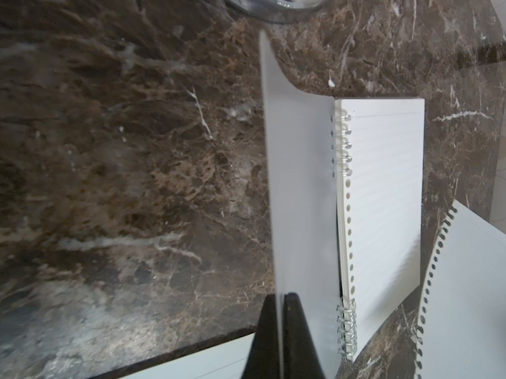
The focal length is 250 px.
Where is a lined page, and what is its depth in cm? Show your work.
Position in the image: (381, 219)
Edges: (379, 327), (382, 98)
Apparent size = sqrt((382 - 379)**2 + (327 - 98)**2) = 229 px
Physical size ~ 20.5 cm
Distance = focal length * physical size / apparent size = 250 * 20.5 / 229 = 22.4 cm
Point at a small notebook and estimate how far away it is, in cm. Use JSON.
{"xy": [344, 147], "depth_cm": 18.6}
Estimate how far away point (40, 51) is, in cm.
8.9
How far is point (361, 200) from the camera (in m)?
0.203
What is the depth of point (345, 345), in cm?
20.9
